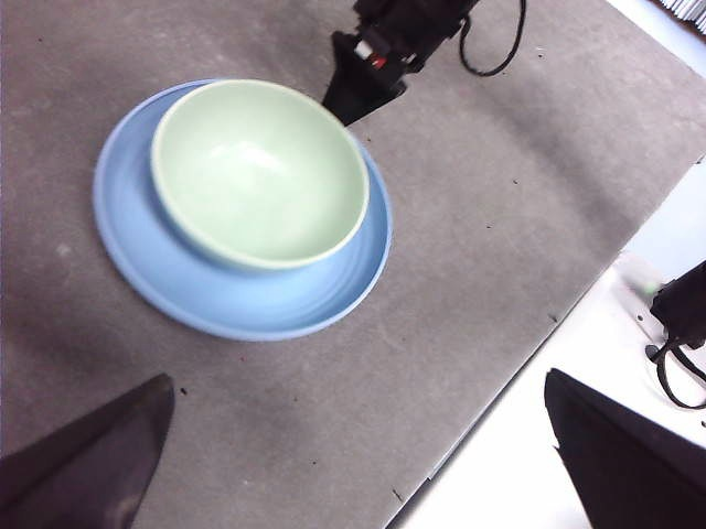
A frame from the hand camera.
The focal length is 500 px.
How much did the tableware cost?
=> The photo doesn't show its price, so I can't tell.
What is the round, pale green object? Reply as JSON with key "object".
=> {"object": "bowl"}
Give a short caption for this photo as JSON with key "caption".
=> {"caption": "A pale green bowl resting on a blue plate on a grey surface, with black robot parts nearby"}
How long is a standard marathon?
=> About 42.2 kilometres
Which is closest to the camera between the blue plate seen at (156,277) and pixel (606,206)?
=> Between pixel (606,206) and the blue plate seen at (156,277), the nearer to the camera turns out to be the blue plate seen at (156,277).
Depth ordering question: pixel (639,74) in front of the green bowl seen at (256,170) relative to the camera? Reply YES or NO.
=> NO.
